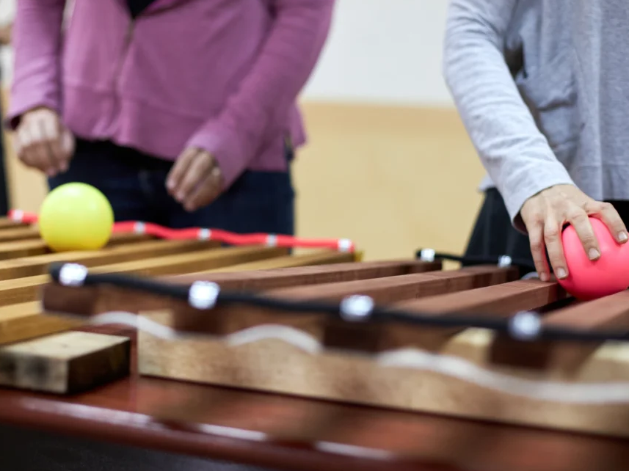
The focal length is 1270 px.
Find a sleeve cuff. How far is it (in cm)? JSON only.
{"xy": [530, 188], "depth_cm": 121.1}
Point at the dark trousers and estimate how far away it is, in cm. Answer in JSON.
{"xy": [160, 207], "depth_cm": 170.2}
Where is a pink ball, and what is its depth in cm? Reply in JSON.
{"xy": [602, 268], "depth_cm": 113.8}
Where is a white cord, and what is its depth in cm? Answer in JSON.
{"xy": [411, 361], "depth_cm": 89.7}
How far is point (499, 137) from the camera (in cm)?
126.5
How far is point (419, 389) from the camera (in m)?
0.92
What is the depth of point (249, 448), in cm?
86.5
